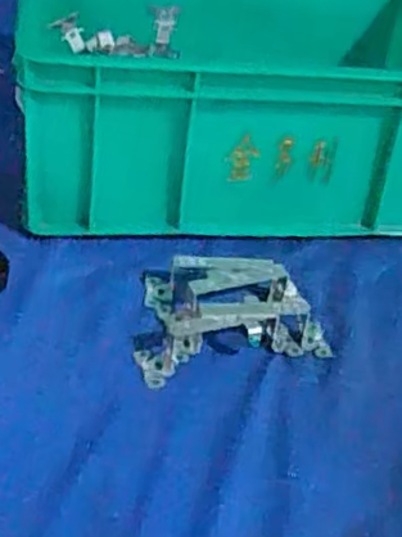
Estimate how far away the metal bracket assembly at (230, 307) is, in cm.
52.3
